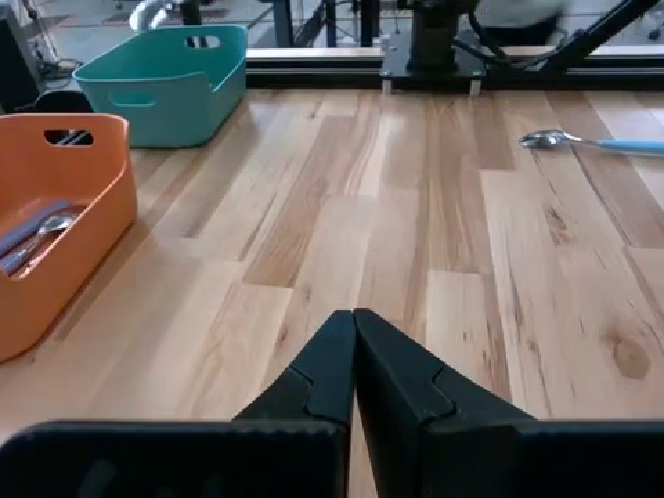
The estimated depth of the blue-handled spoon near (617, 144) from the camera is 42.6cm.
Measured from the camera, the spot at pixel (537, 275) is 30.2cm away.
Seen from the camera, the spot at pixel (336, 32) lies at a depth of 267.4cm.
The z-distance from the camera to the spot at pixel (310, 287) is 30.4cm.
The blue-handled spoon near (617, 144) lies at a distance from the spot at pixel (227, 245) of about 36.9cm.
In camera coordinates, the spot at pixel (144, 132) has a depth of 46.0cm.
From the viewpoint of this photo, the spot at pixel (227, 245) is 34.2cm away.
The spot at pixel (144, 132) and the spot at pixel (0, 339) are 27.5cm apart.
